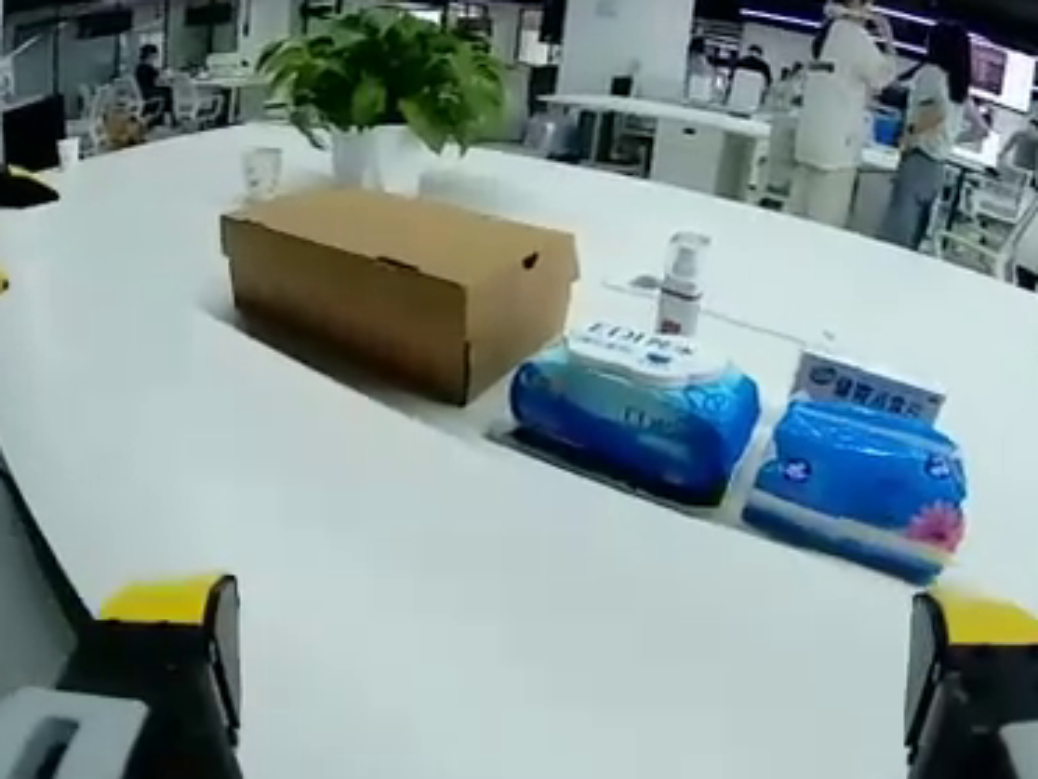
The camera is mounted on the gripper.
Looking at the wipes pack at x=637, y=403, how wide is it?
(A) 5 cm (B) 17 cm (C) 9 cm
C
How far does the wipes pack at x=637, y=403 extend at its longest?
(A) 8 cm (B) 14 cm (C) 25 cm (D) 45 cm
B
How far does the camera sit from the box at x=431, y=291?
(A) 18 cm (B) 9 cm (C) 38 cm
C
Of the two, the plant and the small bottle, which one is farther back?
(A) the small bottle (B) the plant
B
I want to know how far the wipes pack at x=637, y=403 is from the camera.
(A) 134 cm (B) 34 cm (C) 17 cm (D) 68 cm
B
